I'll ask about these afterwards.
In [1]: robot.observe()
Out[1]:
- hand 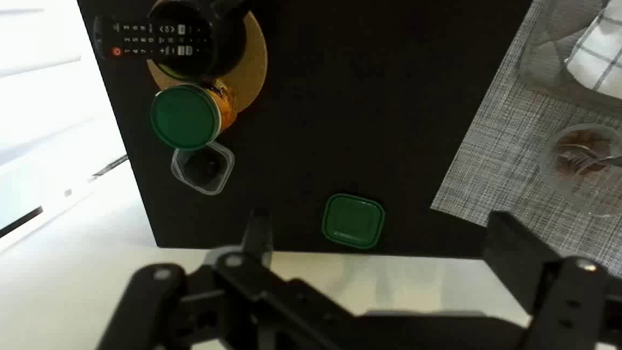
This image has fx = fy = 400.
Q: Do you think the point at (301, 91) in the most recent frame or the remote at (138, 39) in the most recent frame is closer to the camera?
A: The remote at (138, 39) in the most recent frame
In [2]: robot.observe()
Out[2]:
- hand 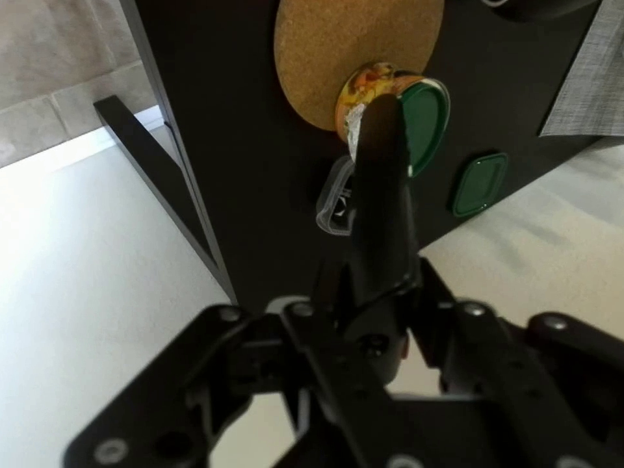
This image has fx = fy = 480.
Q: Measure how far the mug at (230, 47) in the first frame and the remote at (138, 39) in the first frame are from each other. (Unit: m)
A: 0.110 m
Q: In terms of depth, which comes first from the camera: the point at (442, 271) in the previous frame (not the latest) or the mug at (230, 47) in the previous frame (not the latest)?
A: The mug at (230, 47) in the previous frame (not the latest)
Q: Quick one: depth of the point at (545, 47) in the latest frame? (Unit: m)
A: 0.595 m
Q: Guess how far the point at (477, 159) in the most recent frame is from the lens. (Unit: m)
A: 0.631 m
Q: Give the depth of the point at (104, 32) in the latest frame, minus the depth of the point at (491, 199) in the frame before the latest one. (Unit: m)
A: 0.350 m
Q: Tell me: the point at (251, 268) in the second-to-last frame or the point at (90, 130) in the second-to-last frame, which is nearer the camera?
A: The point at (251, 268) in the second-to-last frame
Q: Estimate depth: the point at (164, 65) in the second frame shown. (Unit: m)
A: 0.341 m
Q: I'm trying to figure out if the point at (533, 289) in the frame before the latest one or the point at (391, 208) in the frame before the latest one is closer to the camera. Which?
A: The point at (533, 289) in the frame before the latest one
